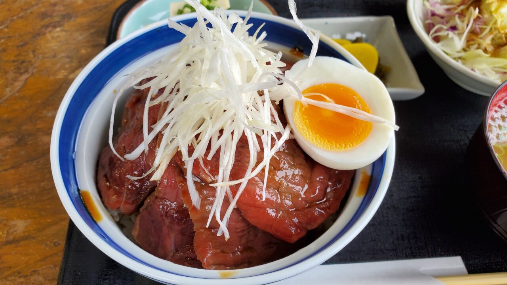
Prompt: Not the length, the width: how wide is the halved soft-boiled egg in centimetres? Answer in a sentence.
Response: A grasp on the halved soft-boiled egg requires a jaw opening of about 4.4 centimetres.

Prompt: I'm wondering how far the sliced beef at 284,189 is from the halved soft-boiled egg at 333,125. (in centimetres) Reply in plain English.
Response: Straight-line distance, the halved soft-boiled egg at 333,125 to the sliced beef at 284,189: 3.5 centimetres.

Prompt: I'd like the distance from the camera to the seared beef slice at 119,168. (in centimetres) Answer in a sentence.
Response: The camera sees the seared beef slice at 119,168 at a depth of 18.0 centimetres.

